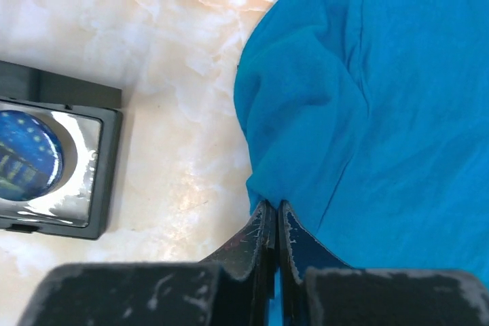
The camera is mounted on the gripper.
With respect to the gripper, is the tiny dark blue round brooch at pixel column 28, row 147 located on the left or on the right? I'm going with left.
